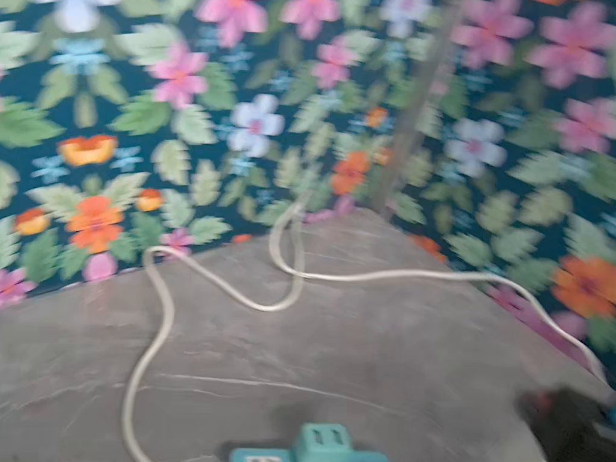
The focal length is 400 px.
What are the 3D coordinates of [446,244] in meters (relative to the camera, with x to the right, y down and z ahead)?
(0.261, 0.030, 0.862)

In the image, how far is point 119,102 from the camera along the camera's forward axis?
0.459m

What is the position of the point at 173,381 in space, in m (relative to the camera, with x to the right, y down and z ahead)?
(-0.156, 0.163, 0.433)

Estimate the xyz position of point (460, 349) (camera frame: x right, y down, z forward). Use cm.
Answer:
(21.2, 16.3, 62.3)

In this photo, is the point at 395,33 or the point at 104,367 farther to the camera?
the point at 395,33

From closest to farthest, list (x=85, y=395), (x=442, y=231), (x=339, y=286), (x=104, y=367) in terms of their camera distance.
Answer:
1. (x=85, y=395)
2. (x=104, y=367)
3. (x=339, y=286)
4. (x=442, y=231)

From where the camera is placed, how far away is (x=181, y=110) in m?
0.519

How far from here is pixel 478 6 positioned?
0.755m

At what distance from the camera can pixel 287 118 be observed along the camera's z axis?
64.6cm

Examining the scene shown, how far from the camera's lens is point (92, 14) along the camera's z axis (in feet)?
1.313

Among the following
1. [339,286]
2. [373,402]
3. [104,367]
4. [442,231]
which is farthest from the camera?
[442,231]

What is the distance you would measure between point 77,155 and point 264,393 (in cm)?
34.8

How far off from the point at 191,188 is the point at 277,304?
20.6 cm

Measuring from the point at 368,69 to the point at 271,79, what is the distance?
193mm

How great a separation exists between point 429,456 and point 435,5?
2.118ft

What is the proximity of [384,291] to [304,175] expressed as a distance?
0.760 feet

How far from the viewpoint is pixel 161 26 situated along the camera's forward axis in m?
0.453

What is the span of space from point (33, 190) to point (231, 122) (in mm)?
277

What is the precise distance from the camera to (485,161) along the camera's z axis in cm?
78.7

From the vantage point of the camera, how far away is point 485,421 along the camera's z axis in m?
0.530

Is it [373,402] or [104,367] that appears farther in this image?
[373,402]

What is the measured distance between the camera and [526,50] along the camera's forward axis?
28.25 inches

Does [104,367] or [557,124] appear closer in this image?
[104,367]
